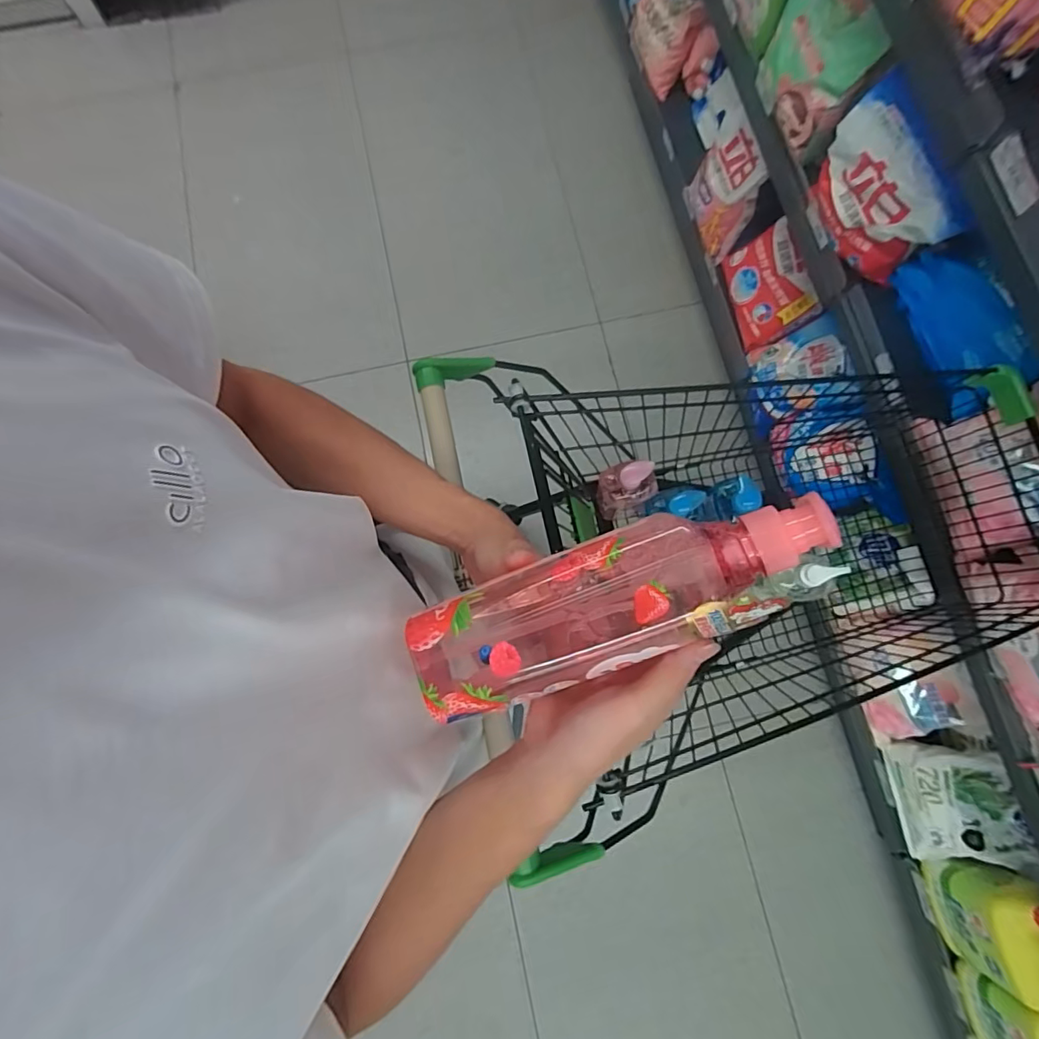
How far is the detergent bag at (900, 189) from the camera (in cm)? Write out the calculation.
Endpoints: (869, 87), (942, 242)
Physical size ≈ 32.8 cm
Size in pixels = √((942 - 869)² + (242 - 87)²) = 171 px
Focal length ≈ 520 px
Distance = focal length × physical size / size in pixels = 520 × 32.8 / 171 = 99.7 cm
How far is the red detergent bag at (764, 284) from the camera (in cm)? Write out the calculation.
Endpoints: (748, 243), (785, 334)
Physical size ≈ 26.4 cm
Size in pixels = √((785 - 748)² + (334 - 243)²) = 98 px
Distance = focal length × physical size / size in pixels = 520 × 26.4 / 98 = 140.1 cm
